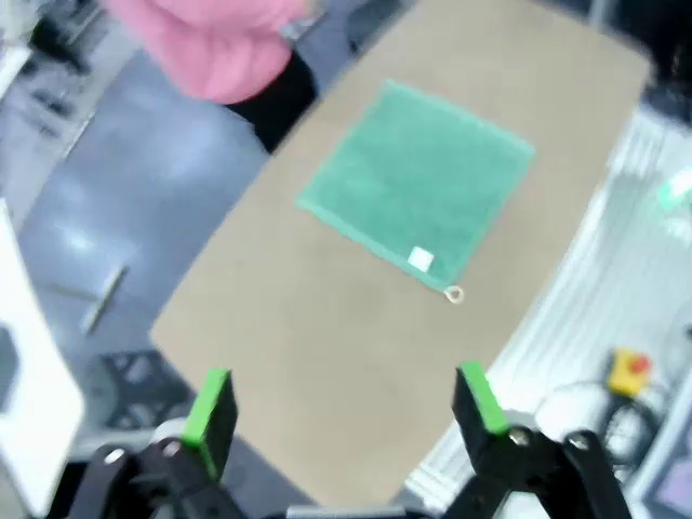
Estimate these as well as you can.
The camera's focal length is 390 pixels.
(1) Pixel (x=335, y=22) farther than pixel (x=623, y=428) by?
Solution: ~1.48 meters
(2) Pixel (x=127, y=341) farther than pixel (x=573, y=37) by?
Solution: ~1.21 meters
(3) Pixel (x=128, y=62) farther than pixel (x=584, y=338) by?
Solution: ~2.00 meters
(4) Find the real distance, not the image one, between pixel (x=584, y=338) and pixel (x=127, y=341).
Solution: ~2.10 meters
